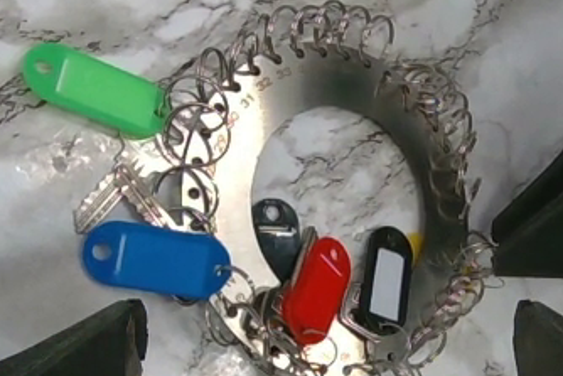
If the green key at pixel [68, 78] and the red key at pixel [310, 300] were accidentally swapped, on which side of the green key at pixel [68, 78] would the red key at pixel [310, 300] then be, right or left?
Answer:
Left.
If this photo were printed on thin paper and held up to a light, would the red key at pixel [310, 300] look to the right or left of the green key at pixel [68, 78] when seen from the front?
Answer:
Right.
When adding a border on one side to centre the blue key at pixel [123, 255], which side gets the border, left or right?
Answer:
Left.
